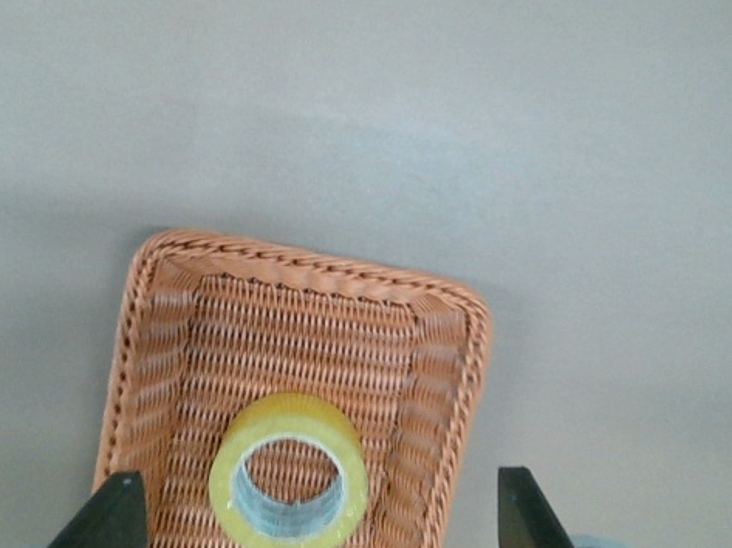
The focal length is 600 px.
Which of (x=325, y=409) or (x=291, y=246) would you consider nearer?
(x=291, y=246)

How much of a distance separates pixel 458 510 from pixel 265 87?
36.3cm

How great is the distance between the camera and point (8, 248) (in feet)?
1.39

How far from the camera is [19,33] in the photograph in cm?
40.3

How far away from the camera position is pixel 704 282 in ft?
1.58

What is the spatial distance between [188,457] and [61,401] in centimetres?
10.3

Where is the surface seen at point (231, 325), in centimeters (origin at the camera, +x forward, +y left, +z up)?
(44.4, 10.0, -3.8)

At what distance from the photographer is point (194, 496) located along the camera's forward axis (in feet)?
1.52

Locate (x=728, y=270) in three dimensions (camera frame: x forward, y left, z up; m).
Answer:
(0.481, -0.291, 0.003)

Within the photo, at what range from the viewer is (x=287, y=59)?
1.389 feet

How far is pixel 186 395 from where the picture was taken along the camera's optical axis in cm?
45.0

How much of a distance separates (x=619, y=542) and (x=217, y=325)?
38.0 cm

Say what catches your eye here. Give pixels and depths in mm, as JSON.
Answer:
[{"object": "basket", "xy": [310, 271], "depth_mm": 410}]

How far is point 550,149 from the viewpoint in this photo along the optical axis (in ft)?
1.48

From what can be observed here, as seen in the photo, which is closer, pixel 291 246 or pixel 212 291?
pixel 291 246

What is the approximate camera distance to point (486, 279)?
1.518ft

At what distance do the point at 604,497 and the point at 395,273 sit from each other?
0.914ft

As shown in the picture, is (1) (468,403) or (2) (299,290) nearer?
(1) (468,403)
